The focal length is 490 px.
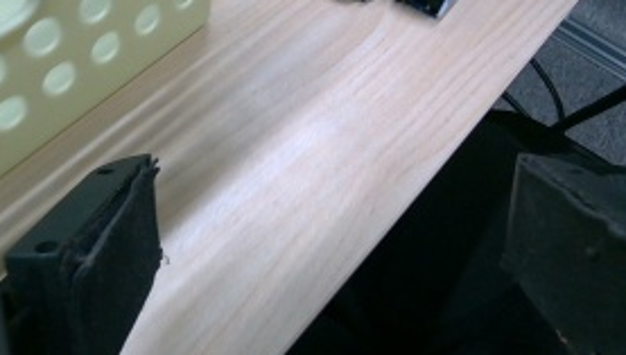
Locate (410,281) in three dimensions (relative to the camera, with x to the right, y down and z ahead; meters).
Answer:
(0.054, 0.058, 0.284)

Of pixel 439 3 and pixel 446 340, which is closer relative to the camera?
pixel 439 3

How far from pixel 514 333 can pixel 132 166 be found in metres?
0.218

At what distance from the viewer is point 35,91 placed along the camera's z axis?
119mm

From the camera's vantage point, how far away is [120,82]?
0.147m

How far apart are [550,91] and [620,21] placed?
1.118 ft

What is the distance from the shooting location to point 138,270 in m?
0.088

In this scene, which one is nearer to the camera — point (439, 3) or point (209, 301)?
point (209, 301)

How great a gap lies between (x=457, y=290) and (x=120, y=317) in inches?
8.88

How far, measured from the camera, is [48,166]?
13.4cm

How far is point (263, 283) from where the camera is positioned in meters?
0.129

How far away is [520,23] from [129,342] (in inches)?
7.01

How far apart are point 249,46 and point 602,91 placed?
113.4cm

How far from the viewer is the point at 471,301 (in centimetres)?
26.9

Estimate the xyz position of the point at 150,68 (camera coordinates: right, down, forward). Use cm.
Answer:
(-5.3, -3.5, 15.5)

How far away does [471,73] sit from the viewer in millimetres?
177

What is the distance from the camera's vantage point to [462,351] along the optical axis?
0.808 ft

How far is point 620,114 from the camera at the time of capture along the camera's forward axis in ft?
3.469

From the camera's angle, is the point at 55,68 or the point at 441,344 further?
the point at 441,344

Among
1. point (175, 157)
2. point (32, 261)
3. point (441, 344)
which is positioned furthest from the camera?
point (441, 344)

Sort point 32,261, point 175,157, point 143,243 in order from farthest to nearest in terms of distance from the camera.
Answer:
1. point 175,157
2. point 143,243
3. point 32,261

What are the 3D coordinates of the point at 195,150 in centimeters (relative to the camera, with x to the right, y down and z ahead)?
(-3.5, -0.8, 14.4)
